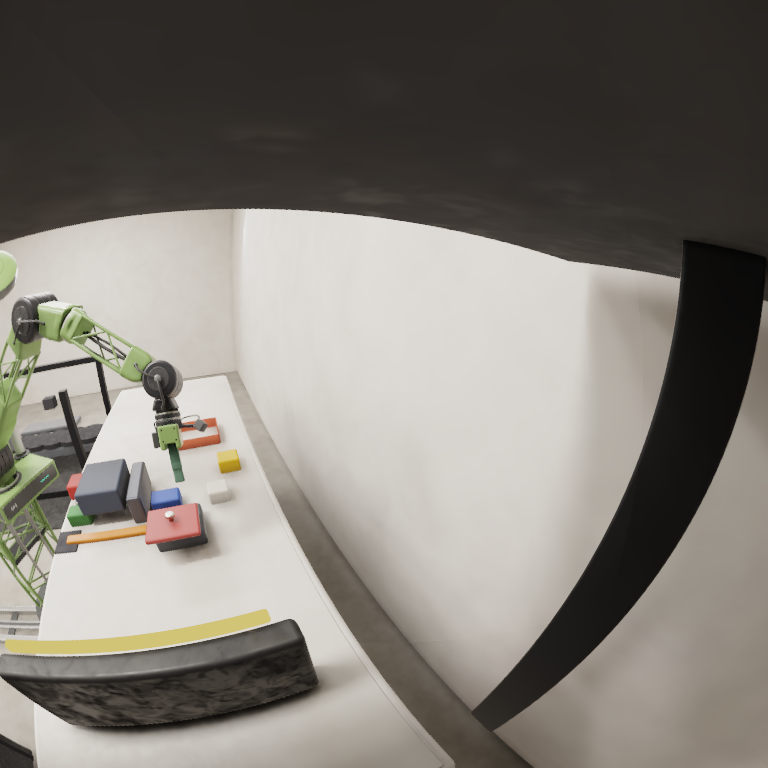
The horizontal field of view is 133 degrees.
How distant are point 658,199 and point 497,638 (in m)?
1.09

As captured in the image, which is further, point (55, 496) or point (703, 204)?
point (55, 496)

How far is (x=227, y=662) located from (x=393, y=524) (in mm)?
951

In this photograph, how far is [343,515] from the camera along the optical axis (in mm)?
1664

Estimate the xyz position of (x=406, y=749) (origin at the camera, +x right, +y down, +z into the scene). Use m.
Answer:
(0.037, 0.603, 0.300)

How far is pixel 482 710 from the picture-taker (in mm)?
336

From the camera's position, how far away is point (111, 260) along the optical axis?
135.82 inches

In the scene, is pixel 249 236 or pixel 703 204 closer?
pixel 703 204

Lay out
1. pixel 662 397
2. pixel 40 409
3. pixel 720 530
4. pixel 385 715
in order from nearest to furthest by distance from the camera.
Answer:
pixel 662 397 → pixel 720 530 → pixel 385 715 → pixel 40 409

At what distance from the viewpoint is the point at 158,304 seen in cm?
408.3

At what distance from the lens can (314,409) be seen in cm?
178.5

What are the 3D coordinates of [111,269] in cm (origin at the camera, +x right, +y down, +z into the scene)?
(-402.4, -169.1, 349.3)

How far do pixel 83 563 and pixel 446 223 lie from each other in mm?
1104

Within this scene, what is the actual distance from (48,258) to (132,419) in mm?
4459

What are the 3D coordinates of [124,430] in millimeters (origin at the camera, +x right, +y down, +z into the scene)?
(-1245, 223, 1231)

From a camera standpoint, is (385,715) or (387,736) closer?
(387,736)

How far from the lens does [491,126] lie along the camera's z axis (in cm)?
7.3

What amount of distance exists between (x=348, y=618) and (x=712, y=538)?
5.203 ft

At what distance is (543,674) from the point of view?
0.799 feet

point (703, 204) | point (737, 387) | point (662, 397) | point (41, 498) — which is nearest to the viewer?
point (703, 204)

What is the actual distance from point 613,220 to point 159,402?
79.2cm

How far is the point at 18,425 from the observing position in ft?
8.19

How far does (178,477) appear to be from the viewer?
2.052 feet
